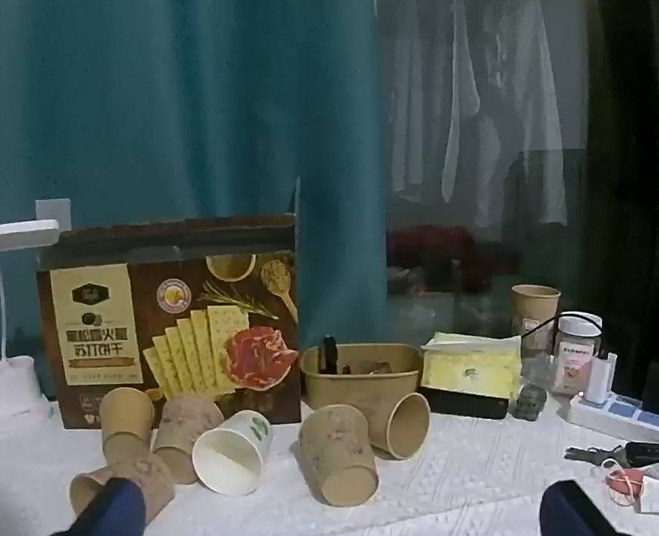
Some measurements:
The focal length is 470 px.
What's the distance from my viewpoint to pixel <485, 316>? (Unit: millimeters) 1249 mm
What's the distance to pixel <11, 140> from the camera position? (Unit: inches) 22.0 in
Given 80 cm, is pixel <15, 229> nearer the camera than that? Yes
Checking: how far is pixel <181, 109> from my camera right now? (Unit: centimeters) 60.9 cm
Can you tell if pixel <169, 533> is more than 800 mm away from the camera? No
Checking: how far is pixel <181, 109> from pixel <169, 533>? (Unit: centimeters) 53.1 cm
